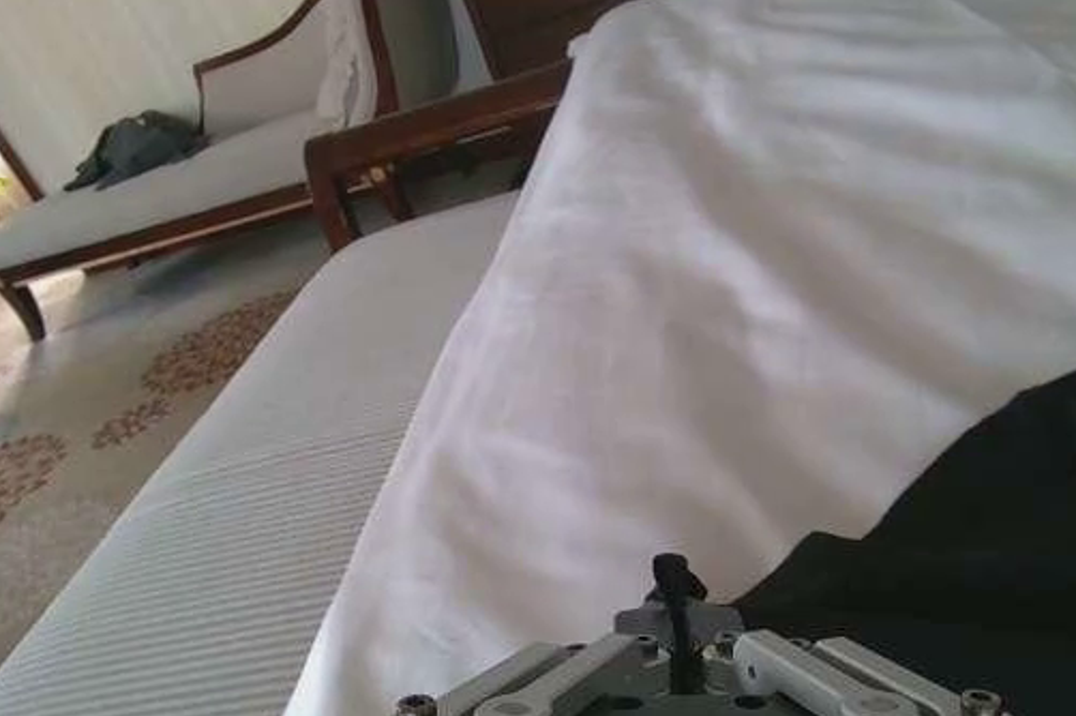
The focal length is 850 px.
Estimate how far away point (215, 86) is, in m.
3.130
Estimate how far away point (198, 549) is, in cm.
70.5
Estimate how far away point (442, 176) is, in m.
3.228
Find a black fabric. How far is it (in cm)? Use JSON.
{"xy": [146, 140], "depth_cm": 297.1}
